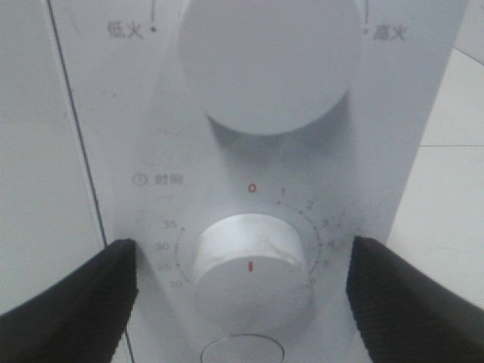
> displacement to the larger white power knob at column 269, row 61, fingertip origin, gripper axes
5 mm to the right, 65 mm up and 24 mm back
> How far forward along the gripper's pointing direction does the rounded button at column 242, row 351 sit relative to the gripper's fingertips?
roughly 20 mm
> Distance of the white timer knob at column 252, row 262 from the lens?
roughly 107 mm
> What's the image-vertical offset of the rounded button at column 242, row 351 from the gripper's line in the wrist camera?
57 mm down
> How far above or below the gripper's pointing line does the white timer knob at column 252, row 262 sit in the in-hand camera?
9 mm up
